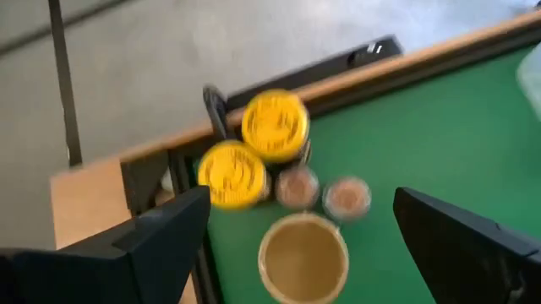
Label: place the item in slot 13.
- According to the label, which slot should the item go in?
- The item should go in slot 13.
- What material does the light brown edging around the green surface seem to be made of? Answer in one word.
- Wood
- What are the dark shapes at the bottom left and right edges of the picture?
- They are the fingers of the gripper.
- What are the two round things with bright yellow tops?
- Jars with yellow lids
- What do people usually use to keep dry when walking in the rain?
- An umbrella or raincoat
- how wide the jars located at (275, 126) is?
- about 0.048 m
